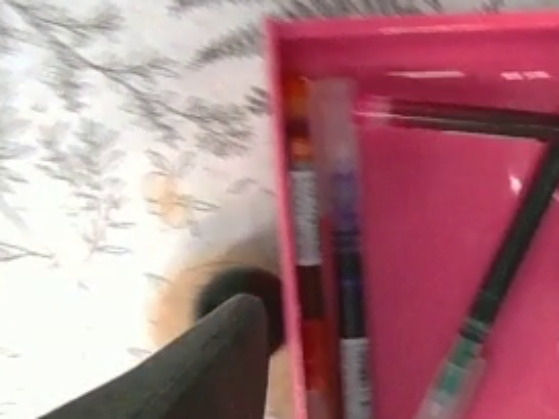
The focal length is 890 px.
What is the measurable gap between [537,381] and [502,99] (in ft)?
0.320

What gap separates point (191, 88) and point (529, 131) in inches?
4.36

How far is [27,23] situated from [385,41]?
0.364ft

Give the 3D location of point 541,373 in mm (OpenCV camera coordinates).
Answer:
(91, 56, 295)

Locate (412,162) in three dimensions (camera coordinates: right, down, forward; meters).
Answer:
(0.045, -0.016, 0.289)

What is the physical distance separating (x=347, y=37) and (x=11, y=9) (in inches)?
4.14

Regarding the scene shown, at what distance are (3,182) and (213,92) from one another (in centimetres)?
7.0

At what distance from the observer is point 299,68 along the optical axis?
27.4 centimetres

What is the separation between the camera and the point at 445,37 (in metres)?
0.263

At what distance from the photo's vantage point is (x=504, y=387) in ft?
0.968

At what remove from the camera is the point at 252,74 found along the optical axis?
11.55 inches

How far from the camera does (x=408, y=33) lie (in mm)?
258

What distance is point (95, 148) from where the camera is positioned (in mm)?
291

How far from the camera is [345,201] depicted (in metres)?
0.281

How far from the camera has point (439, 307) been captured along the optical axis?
0.293m

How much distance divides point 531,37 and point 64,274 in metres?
0.164

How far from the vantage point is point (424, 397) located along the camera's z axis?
0.963 ft

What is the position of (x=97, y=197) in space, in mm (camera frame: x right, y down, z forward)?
(-56, -4, 292)
